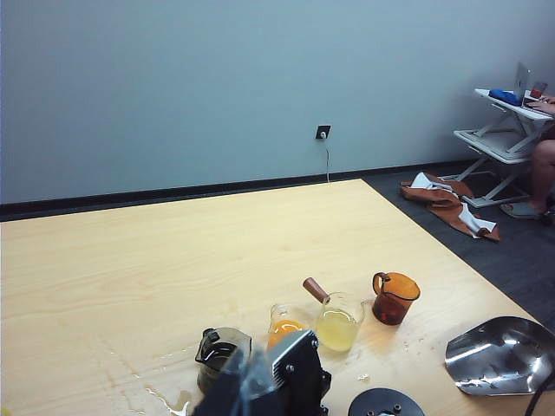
The estimated width of the cup @ x=395, y=289 is 2.4 in.
From the lens, the steel scoop is about 22.5 in away.
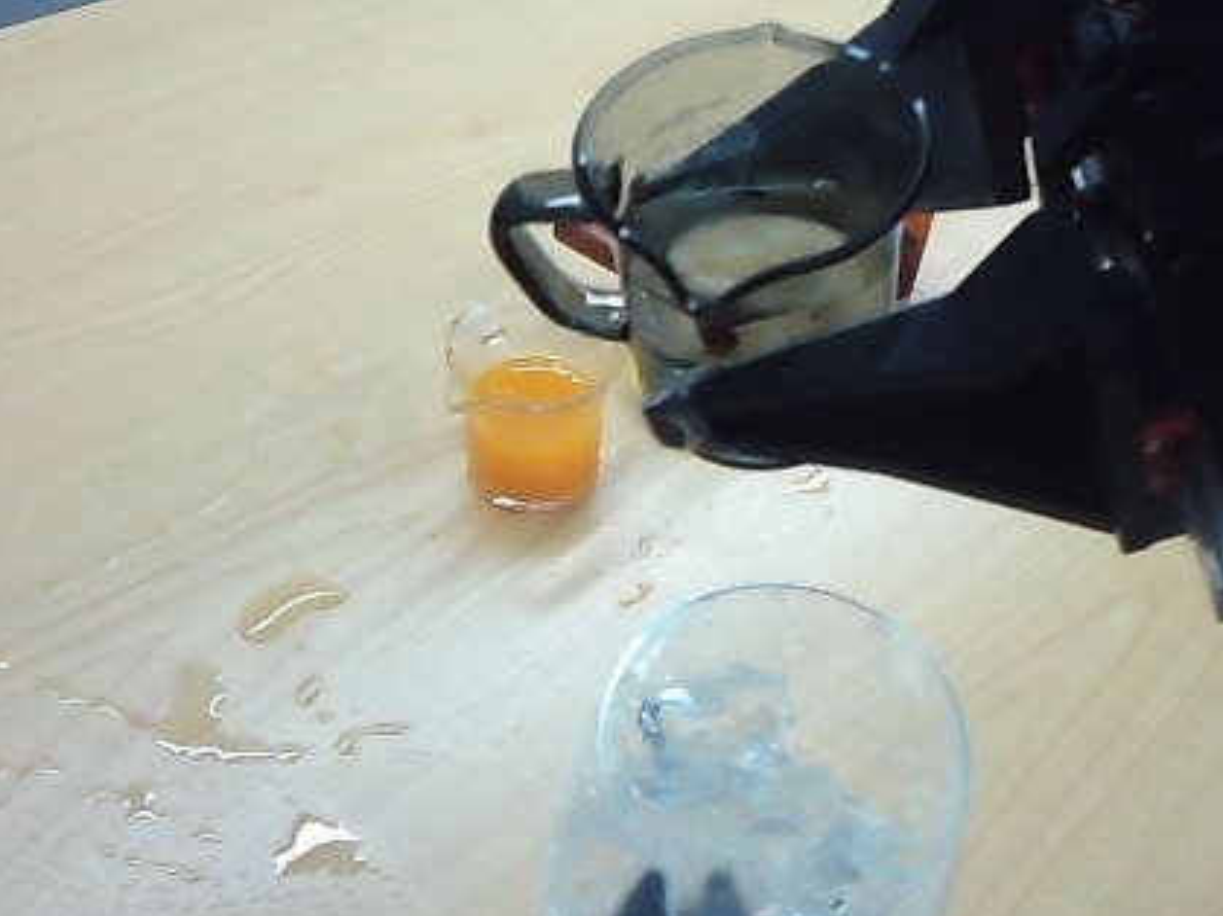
From the lens, the cup @ x=754, y=158 is about 9.6 in away.
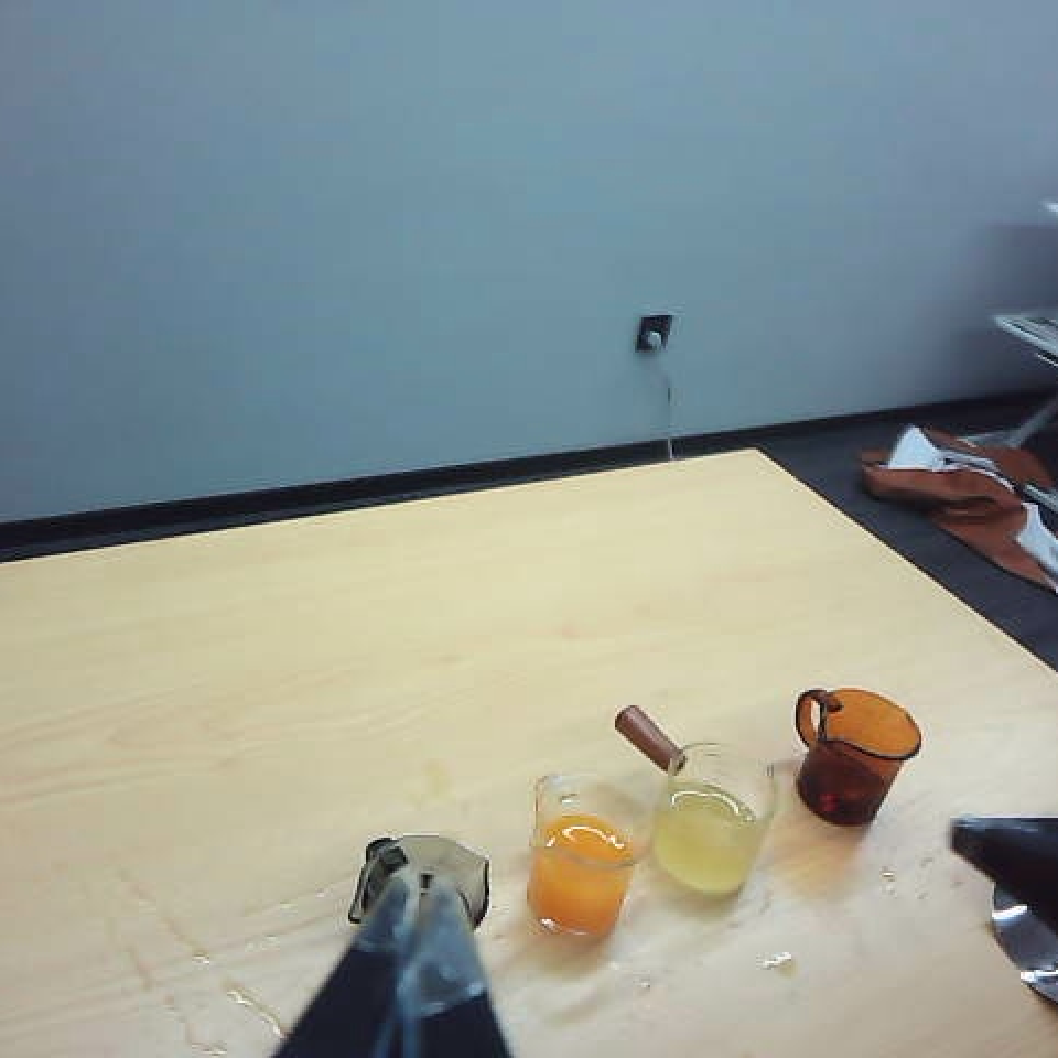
From the lens, the cup @ x=860, y=737 is about 23.6 in away.
